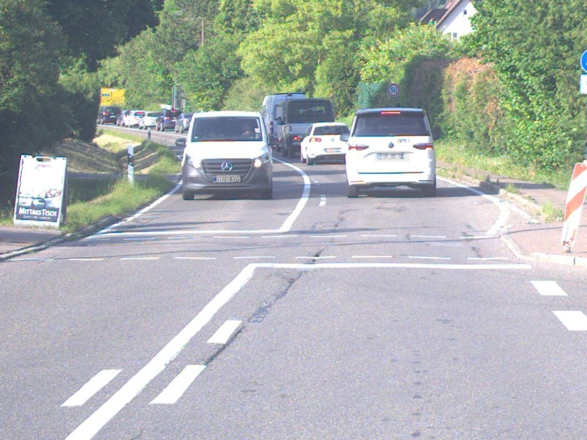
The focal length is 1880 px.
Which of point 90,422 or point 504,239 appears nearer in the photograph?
point 90,422

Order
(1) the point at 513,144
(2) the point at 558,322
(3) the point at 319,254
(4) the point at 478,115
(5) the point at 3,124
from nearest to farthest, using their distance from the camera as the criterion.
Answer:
1. (2) the point at 558,322
2. (3) the point at 319,254
3. (5) the point at 3,124
4. (1) the point at 513,144
5. (4) the point at 478,115

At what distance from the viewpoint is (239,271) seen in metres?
20.2

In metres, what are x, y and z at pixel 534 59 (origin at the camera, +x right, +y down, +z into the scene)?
(6.47, -4.28, 50.29)

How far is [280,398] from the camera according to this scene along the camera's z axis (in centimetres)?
1078

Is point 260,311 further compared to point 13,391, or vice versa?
point 260,311

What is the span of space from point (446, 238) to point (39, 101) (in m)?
17.7

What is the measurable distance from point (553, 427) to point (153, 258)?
12917 mm

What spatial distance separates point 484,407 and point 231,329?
169 inches

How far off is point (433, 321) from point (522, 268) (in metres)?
5.63

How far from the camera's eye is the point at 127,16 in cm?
6697

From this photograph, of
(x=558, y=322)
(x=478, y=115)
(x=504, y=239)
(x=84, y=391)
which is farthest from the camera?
(x=478, y=115)

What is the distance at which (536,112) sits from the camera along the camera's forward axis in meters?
52.2

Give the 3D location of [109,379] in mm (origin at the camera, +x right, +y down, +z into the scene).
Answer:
(-1128, 969, 11617)

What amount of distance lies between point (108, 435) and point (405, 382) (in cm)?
245

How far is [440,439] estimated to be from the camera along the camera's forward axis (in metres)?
9.21

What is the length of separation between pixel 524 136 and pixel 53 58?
1629cm

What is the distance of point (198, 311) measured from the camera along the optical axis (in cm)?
1596

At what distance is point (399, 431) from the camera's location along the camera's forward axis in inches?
376

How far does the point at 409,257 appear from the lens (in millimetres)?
21997

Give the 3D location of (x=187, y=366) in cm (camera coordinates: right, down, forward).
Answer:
(-69, 94, 1225)

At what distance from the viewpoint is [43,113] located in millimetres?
42540

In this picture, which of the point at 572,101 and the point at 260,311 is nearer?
the point at 260,311
